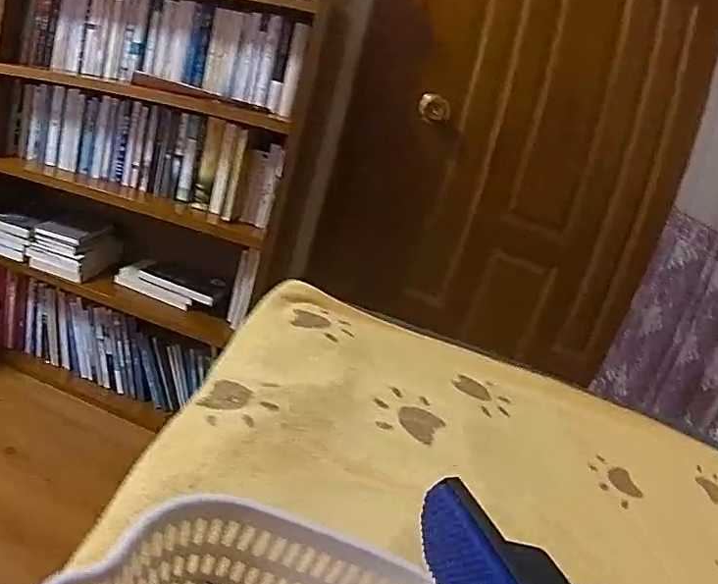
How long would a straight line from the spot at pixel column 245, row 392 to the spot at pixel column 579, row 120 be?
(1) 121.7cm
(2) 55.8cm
1
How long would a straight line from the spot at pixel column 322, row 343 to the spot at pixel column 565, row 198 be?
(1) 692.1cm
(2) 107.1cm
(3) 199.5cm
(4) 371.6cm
2
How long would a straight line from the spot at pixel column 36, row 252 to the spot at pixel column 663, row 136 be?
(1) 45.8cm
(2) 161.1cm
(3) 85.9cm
2
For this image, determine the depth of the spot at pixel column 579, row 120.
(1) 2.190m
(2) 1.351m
2
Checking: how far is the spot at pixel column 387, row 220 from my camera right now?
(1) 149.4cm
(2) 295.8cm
1
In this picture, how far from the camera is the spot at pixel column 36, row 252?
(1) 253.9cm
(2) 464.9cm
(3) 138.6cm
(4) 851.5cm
3
